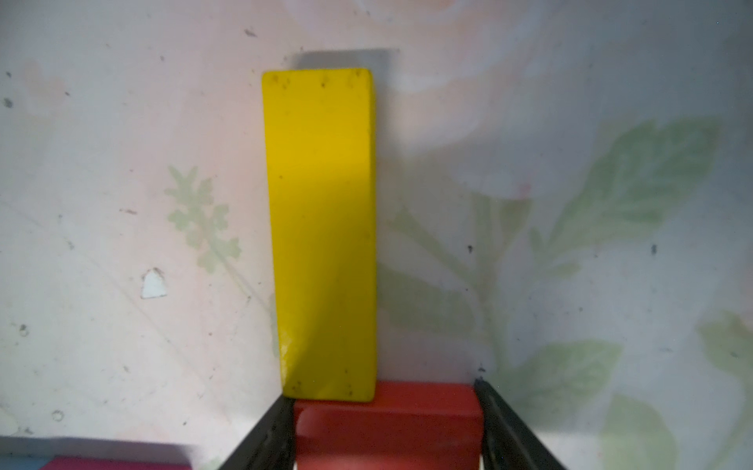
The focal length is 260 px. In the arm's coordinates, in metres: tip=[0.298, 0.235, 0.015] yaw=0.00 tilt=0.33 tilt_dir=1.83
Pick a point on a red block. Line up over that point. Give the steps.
Red block: pixel (419, 428)
Where the gripper would land: (379, 391)
Error right in the image ~ 0.014 m
Error up in the image ~ 0.000 m
Image right, in the arm's axes = (cos(yaw), sin(yaw)) = (cos(0.00), sin(0.00)) = (1.000, 0.000)
Image up, in the arm's axes = (-sin(yaw), cos(yaw)) = (0.000, 1.000)
Move = error right * image right + error up * image up = 0.014 * (1.000, 0.000) + 0.000 * (0.000, 1.000) = (0.014, 0.000) m
New position = tip + move = (0.298, 0.235) + (0.014, 0.000) = (0.312, 0.235) m
Distance to move = sqrt(0.014**2 + 0.000**2) = 0.014 m
Lined up already (within 0.02 m)? 0.014 < 0.02, so yes
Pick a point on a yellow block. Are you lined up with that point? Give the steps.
Yellow block: pixel (317, 103)
Where the gripper would land: (379, 391)
Error right in the image ~ -0.016 m
Error up in the image ~ 0.088 m
Image right, in the arm's axes = (cos(yaw), sin(yaw)) = (cos(0.00), sin(0.00)) = (1.000, 0.000)
Image up, in the arm's axes = (-sin(yaw), cos(yaw)) = (0.000, 1.000)
Move = error right * image right + error up * image up = -0.016 * (1.000, 0.000) + 0.088 * (0.000, 1.000) = (-0.016, 0.088) m
New position = tip + move = (0.298, 0.235) + (-0.016, 0.088) = (0.282, 0.323) m
Distance to move = sqrt((-0.016)**2 + 0.088**2) = 0.089 m
Lined up (within 0.02 m)? 0.089 >= 0.02, so no
